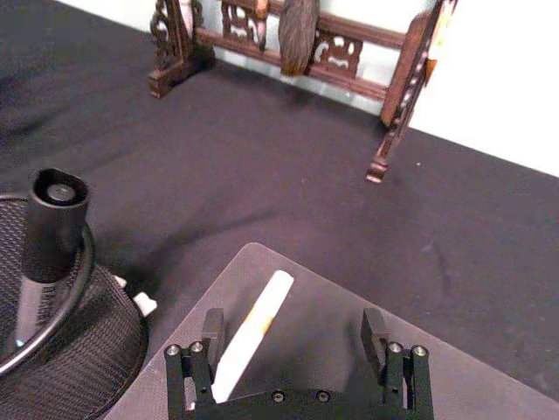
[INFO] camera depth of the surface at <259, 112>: 366 mm.
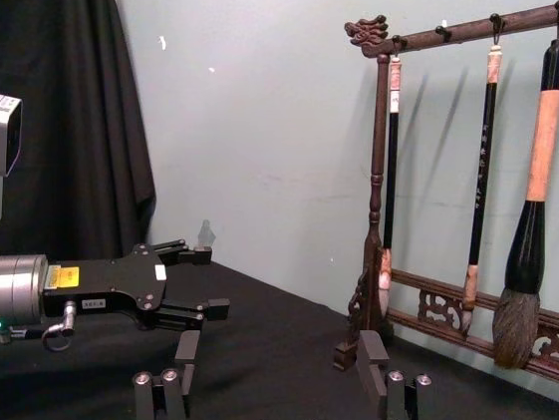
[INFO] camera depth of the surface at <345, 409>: 360 mm.
